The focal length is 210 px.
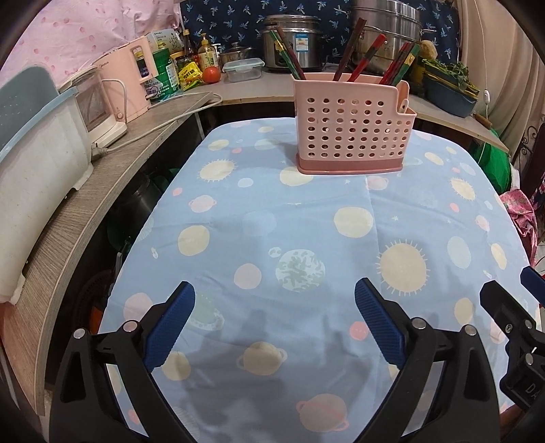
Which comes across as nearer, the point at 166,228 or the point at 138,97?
the point at 166,228

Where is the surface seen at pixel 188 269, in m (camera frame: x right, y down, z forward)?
(-0.098, 0.056, 0.226)

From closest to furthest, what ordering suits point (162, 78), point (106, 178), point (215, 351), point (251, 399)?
point (251, 399)
point (215, 351)
point (106, 178)
point (162, 78)

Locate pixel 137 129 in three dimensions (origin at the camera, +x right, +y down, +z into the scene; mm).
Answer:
(-326, -220, 390)

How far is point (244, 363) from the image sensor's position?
0.518 feet

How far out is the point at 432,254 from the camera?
0.653 feet

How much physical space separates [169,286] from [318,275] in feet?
0.555

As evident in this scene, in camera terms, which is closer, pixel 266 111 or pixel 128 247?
pixel 128 247

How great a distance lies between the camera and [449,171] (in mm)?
292

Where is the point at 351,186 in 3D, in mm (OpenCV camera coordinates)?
(113, -49, 284)

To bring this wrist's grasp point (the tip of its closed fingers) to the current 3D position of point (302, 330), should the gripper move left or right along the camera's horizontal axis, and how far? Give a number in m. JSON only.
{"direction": "right", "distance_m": 0.027}

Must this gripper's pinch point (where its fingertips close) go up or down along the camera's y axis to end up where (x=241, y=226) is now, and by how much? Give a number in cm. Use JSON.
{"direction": "up", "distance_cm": 2.8}

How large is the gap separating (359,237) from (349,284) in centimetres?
6.1

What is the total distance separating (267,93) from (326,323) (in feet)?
1.801

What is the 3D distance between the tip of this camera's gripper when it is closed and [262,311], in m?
0.080

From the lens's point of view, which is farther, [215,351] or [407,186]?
[407,186]

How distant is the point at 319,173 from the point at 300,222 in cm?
9.8

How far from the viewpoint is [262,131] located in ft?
1.384

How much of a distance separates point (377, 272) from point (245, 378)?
0.170m

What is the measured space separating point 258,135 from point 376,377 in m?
0.440

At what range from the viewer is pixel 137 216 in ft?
1.492

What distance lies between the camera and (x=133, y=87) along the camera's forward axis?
404mm

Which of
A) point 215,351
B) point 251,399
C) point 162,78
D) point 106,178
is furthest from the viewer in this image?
point 162,78

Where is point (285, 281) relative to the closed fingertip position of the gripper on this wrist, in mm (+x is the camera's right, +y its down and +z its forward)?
(13, 27, 77)

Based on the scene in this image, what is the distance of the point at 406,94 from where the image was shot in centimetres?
23.6

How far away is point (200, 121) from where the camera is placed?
1.931 ft

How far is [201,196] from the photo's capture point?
30.5cm
